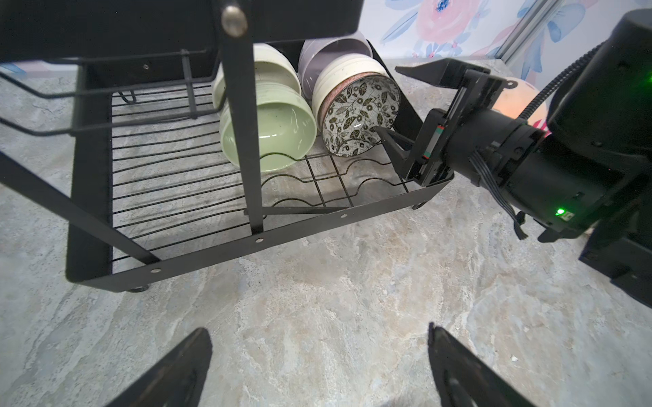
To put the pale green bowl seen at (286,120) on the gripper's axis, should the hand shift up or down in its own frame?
up
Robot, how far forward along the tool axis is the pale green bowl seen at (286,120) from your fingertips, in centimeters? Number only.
24.6
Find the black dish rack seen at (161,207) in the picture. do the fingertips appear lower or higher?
lower
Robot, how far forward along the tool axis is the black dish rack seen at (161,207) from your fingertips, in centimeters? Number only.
19.5
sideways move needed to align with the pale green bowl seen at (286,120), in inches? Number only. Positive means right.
-1.8
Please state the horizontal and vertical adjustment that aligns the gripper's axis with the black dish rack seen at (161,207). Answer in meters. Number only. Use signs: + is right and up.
[-0.202, -0.042]
